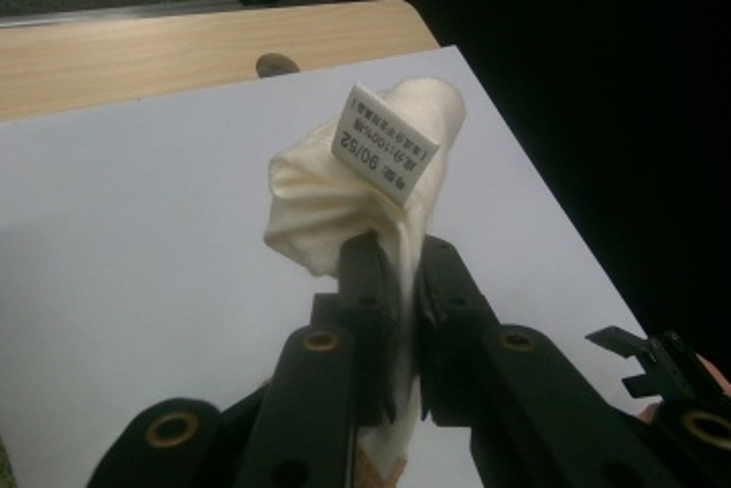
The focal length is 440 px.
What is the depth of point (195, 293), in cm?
32.8
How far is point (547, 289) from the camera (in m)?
0.478
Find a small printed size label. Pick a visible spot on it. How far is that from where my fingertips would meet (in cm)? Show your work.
Where the fingertips would meet: pixel (388, 273), depth ≈ 11.4 cm
Small printed size label: pixel (378, 145), depth ≈ 9.3 cm
Forward = object depth − fingertip depth = 9.3 − 11.4 = -2.1 cm
Right of the fingertips ≈ -0.4 cm
Down from the fingertips ≈ -2.8 cm
Straight-line distance = √(forward² + right² + down²) = √((-2.1)² + (-0.4)² + (-2.8)²) = 3.5 cm
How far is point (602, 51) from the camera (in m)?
0.803
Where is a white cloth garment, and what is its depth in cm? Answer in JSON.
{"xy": [327, 208], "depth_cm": 10.9}
